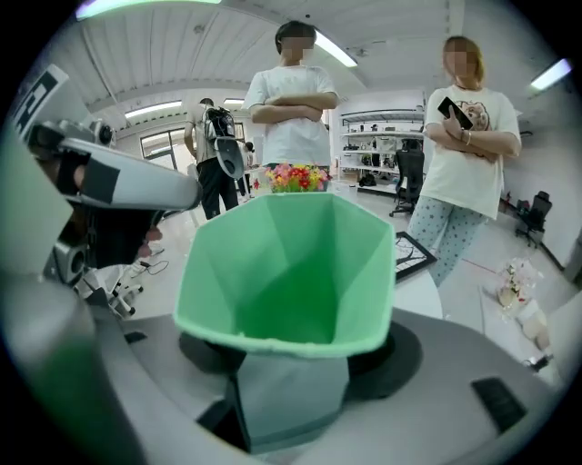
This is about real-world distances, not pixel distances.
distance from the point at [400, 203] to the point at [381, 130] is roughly 1.73 m
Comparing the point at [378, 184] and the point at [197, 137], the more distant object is the point at [378, 184].
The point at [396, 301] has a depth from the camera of 0.17 m.
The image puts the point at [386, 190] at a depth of 2.54 m.
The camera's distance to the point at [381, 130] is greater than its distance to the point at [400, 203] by 0.35 m.
